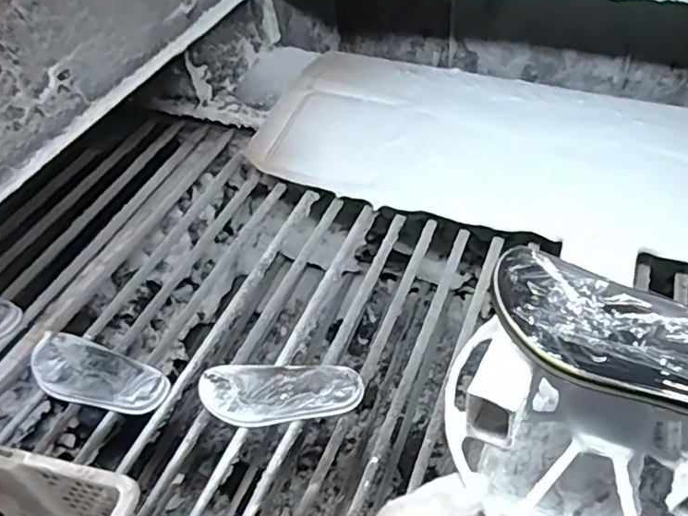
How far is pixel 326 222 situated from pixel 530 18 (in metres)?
0.92

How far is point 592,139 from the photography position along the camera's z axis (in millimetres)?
1157

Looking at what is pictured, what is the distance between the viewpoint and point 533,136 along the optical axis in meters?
1.18

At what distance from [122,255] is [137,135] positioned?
1.159 feet

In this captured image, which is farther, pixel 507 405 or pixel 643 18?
pixel 643 18

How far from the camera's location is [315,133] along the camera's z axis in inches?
48.81

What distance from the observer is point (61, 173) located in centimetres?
129.2

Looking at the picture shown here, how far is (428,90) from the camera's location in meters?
1.30

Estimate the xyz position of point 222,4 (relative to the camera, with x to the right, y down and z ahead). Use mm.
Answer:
(-251, -540, 1342)

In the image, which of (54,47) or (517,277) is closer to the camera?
(517,277)

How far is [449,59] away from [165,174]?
96.7cm

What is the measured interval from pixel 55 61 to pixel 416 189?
2.076 feet

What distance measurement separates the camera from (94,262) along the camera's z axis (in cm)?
117.5

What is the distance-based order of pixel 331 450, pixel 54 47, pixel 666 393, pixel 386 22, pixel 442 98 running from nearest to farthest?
1. pixel 666 393
2. pixel 331 450
3. pixel 54 47
4. pixel 442 98
5. pixel 386 22

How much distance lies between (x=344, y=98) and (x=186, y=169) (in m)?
0.37

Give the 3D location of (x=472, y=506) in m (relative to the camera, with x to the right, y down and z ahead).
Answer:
(0.096, 0.184, 0.416)

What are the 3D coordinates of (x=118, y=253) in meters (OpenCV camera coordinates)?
(-0.422, -0.005, 1.189)

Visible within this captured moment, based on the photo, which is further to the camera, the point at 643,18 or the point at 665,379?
the point at 643,18

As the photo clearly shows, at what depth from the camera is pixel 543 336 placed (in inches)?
16.46

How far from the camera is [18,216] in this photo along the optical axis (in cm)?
121.7

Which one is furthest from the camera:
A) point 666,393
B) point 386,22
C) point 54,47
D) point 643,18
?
point 386,22

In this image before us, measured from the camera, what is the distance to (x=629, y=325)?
0.41 m

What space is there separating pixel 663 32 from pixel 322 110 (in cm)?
96.0
